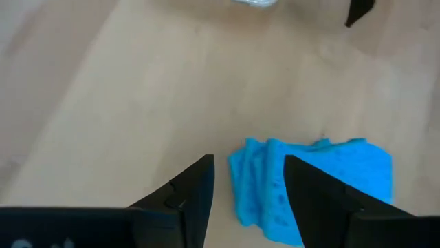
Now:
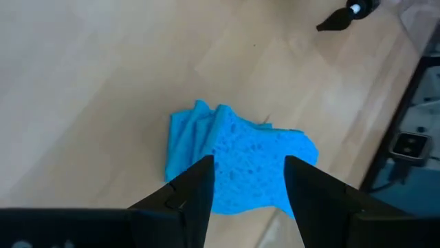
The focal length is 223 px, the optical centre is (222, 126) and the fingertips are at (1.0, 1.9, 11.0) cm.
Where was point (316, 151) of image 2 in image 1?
[388, 156]
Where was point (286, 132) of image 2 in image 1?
[345, 145]
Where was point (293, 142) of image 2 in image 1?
[356, 154]
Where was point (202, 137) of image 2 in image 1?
[261, 173]
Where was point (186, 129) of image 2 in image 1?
[245, 168]
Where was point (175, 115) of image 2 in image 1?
[232, 156]
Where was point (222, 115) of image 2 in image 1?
[273, 148]
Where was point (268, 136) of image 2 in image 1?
[325, 154]
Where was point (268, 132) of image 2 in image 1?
[324, 151]
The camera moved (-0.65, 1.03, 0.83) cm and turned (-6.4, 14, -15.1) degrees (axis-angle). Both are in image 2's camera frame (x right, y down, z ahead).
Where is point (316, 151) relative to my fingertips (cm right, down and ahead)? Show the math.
In image 1: (388, 156)
Lens distortion: small, but the point shifts too little to triangulate reliably
Estimated depth ≈ 18.2 cm
Right of the camera = (x − centre x) × depth ÷ focal length = (316 − 222) × 18.2 ÷ 223 = 7.7 cm
Down from the camera = (y − centre y) × depth ÷ focal length = (151 − 126) × 18.2 ÷ 223 = 2.0 cm
From the fingertips = (right, down, depth) − fingertips = (7.7, 2.0, 18.2) − (1.0, 1.9, 11.0) = (6.7, 0.1, 7.2) cm
Between the fingers? no
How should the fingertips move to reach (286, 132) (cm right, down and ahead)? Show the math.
In image 1: (345, 145)
Lens distortion: small, but the point shifts too little to triangulate reliably
Estimated depth ≈ 16.3 cm
Right of the camera = (x − centre x) × depth ÷ focal length = (286 − 222) × 16.3 ÷ 223 = 4.7 cm
Down from the camera = (y − centre y) × depth ÷ focal length = (132 − 126) × 16.3 ÷ 223 = 0.4 cm
From the fingertips = (right, down, depth) − fingertips = (4.7, 0.4, 16.3) − (1.0, 1.9, 11.0) = (3.7, -1.5, 5.3) cm
Between the fingers? no
